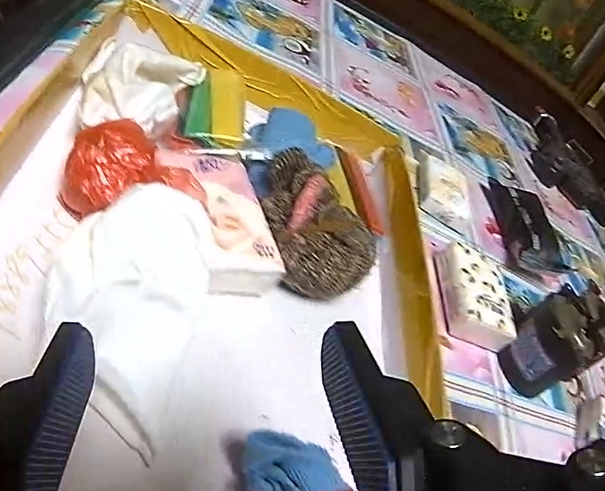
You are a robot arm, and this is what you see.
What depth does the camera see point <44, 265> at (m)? About 0.208 m from the camera.
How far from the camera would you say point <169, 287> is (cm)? 20.4 cm from the camera.
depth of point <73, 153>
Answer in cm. 22.5 cm from the camera.
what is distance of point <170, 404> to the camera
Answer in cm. Estimated at 20.3 cm.
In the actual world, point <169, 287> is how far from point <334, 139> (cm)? approx 22.0 cm
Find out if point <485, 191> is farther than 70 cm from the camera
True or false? false
